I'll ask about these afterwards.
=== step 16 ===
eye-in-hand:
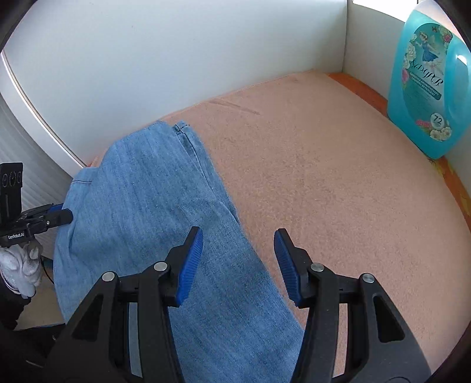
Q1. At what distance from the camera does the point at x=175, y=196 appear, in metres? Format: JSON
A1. {"value_m": 0.160}

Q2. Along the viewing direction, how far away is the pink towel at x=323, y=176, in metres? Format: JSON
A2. {"value_m": 0.158}

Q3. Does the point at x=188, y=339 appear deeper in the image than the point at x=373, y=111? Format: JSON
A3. {"value": false}

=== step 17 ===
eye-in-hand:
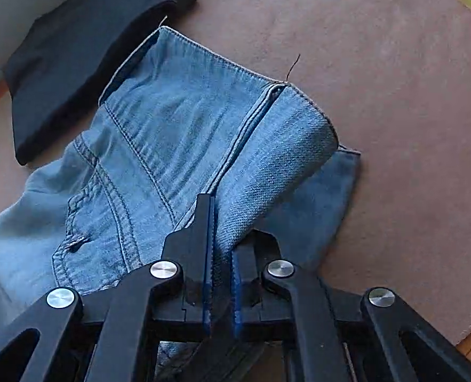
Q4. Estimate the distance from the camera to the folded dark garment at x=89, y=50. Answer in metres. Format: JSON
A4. {"value_m": 0.285}

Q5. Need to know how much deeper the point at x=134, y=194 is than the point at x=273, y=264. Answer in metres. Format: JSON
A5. {"value_m": 0.100}

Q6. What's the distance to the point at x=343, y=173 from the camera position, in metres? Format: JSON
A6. {"value_m": 0.181}

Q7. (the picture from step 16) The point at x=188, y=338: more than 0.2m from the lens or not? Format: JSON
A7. {"value": false}

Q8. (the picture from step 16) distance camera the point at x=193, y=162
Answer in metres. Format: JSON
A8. {"value_m": 0.182}

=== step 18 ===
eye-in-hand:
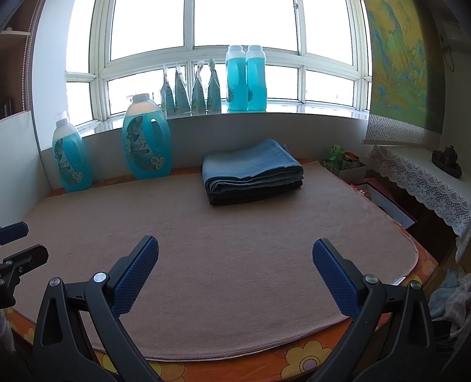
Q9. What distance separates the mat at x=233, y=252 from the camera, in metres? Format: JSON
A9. {"value_m": 0.308}

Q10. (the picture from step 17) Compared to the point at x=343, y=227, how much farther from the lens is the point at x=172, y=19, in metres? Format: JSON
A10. {"value_m": 0.113}

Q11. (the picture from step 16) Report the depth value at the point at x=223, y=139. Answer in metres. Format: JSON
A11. {"value_m": 0.208}

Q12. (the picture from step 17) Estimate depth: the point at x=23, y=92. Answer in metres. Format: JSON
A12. {"value_m": 0.331}

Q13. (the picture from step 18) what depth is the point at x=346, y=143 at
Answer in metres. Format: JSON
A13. {"value_m": 0.737}

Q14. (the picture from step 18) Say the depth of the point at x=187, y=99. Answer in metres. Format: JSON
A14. {"value_m": 0.693}

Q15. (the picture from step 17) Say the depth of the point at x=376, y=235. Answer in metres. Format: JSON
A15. {"value_m": 0.168}

